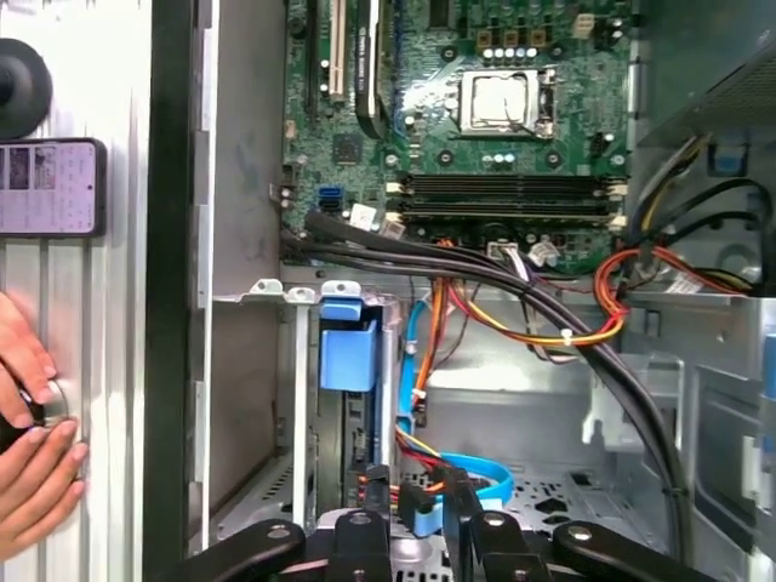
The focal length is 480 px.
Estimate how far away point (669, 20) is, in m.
0.293
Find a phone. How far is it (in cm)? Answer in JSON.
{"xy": [49, 187], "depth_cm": 39.0}
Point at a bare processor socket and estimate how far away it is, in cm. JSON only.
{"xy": [503, 100], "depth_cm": 33.7}
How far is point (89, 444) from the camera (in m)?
0.404
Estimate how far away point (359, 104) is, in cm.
28.6
